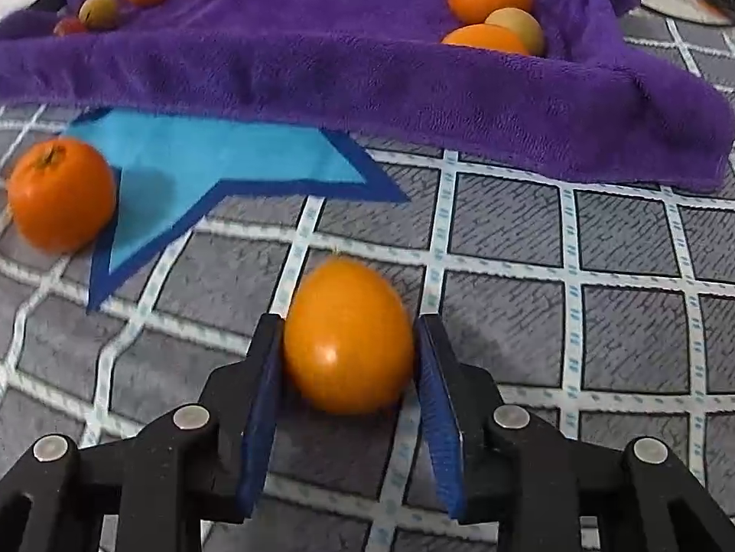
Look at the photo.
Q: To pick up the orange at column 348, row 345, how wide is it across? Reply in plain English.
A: The real width of the orange at column 348, row 345 is roughly 30 mm.
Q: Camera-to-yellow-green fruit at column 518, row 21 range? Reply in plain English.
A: The distance between the camera and the yellow-green fruit at column 518, row 21 comes out to 176 mm.
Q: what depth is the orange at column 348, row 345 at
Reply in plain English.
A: The distance from the camera to the orange at column 348, row 345 is 100 mm.
